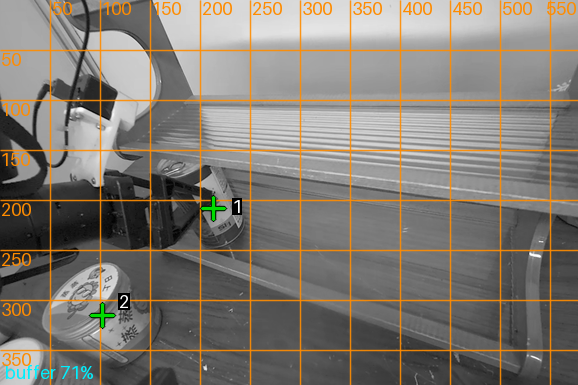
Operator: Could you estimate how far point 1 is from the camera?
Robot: approx. 37.2 cm
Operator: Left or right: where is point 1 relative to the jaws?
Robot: left
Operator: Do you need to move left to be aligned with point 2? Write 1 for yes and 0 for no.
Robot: 1
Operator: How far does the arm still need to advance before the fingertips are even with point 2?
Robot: approx. 15.7 cm
